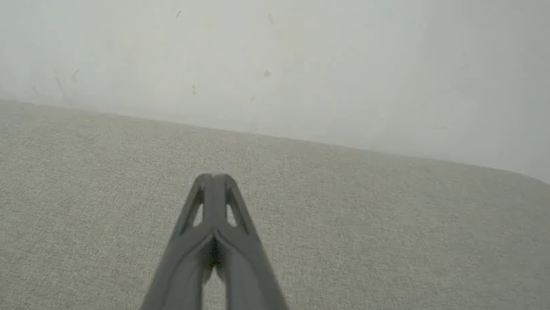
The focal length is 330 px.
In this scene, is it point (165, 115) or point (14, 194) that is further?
point (165, 115)

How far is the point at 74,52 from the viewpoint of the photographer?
0.53 m

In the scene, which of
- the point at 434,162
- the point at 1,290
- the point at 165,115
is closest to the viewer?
the point at 1,290

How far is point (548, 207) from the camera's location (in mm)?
458

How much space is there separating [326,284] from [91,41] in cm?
52.6

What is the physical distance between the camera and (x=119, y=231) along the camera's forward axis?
26.8cm

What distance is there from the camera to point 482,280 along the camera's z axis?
31.8 cm

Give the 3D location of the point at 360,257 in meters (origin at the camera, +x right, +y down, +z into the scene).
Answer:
(0.072, 0.089, 0.306)

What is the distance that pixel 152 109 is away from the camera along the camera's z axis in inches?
23.64

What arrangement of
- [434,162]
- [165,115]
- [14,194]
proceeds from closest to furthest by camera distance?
[14,194]
[434,162]
[165,115]

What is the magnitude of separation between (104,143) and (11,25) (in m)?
0.36

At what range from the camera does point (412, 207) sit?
386mm

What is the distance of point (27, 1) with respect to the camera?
1.572 feet

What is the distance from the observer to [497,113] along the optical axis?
60.7 cm

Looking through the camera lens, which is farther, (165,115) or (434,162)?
(165,115)

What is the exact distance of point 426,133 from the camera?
631 millimetres

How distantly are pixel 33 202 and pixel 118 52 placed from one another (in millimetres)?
349

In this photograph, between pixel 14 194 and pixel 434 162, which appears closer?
pixel 14 194

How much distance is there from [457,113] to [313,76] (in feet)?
0.83

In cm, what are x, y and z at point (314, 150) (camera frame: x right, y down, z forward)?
(5.2, -0.6, 46.4)

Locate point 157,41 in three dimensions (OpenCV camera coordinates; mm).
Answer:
(-195, -190, 525)

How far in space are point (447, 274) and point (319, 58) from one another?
354 mm

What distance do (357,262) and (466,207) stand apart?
0.606 feet
